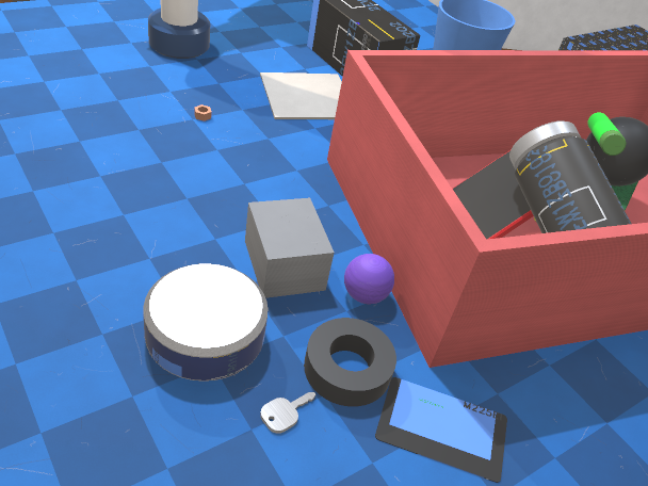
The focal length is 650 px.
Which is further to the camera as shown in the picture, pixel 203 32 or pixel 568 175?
pixel 203 32

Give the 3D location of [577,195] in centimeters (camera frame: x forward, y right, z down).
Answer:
(48.6, 19.0, -3.6)

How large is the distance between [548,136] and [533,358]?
175 mm

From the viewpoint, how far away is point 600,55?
2.143 feet

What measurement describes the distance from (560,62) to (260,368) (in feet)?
1.410

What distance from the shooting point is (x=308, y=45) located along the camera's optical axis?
82.8 centimetres

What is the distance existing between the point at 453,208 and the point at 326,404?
0.521 feet

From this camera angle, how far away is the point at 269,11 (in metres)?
0.892

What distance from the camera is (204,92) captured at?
71.4 cm

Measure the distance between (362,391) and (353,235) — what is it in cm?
17.8

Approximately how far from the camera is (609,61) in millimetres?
662

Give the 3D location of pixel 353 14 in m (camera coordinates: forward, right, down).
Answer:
(0.753, 0.034, -0.266)

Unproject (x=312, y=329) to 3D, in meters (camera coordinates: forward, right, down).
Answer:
(0.491, -0.008, 0.066)

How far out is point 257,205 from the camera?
0.521 meters

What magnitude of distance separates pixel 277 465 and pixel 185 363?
88 mm

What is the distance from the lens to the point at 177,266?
517mm

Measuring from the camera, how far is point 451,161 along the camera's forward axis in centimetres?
68.3

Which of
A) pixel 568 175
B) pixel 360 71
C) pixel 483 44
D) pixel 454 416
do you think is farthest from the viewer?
pixel 483 44

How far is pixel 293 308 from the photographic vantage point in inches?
19.82

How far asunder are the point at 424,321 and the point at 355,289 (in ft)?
0.190

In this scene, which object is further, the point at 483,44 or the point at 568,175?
the point at 483,44

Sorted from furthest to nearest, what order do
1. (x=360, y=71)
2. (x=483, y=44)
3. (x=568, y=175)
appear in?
(x=483, y=44) → (x=360, y=71) → (x=568, y=175)
